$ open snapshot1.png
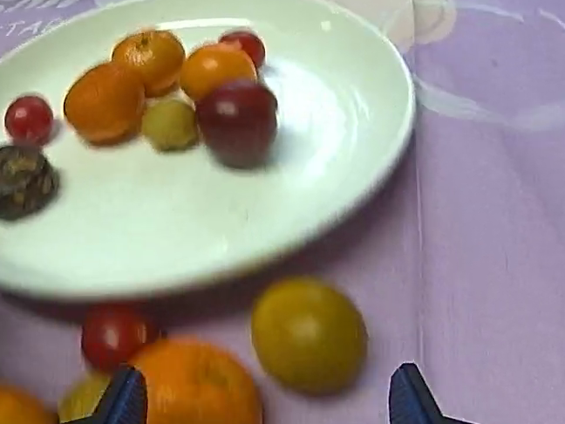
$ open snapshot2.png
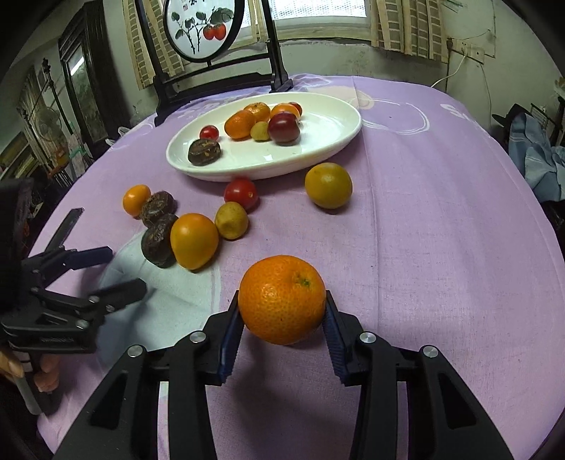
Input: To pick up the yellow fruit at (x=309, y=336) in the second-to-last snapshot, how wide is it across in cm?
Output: About 3.6 cm, judging by the image.
